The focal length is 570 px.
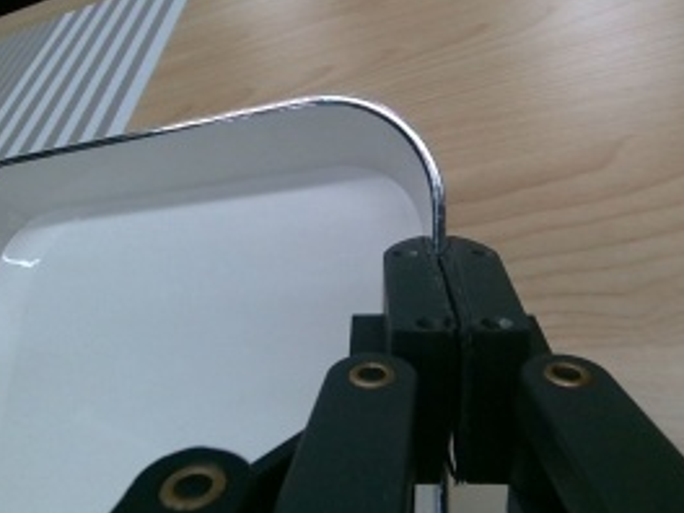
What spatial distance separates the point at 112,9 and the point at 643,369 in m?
0.500

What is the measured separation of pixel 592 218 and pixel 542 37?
10.9cm

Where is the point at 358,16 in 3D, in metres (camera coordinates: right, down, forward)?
(0.010, -0.139, 0.326)

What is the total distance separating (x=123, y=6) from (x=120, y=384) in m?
0.413

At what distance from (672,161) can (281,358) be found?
0.149 metres

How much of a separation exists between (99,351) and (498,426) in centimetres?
14.4

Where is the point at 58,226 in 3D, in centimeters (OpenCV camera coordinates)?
(-10.0, -1.1, 20.9)

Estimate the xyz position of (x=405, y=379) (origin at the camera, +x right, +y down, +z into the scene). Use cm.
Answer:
(0.8, 1.5, 7.0)

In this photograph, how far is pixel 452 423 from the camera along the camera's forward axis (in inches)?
3.17

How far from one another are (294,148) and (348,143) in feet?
0.057

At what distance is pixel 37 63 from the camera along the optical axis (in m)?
0.483

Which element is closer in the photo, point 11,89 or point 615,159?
point 615,159

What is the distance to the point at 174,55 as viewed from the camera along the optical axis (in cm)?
39.1

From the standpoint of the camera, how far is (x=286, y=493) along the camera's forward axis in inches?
2.08

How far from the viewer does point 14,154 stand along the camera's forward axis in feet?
1.307

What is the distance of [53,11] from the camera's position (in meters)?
0.549

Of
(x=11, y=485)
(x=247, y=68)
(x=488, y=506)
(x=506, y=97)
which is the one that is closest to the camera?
(x=488, y=506)

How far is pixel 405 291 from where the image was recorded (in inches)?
3.41

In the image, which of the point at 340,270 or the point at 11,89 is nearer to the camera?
the point at 340,270

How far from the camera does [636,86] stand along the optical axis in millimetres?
213

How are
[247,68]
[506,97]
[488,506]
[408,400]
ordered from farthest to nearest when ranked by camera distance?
1. [247,68]
2. [506,97]
3. [488,506]
4. [408,400]

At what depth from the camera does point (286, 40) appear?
344mm
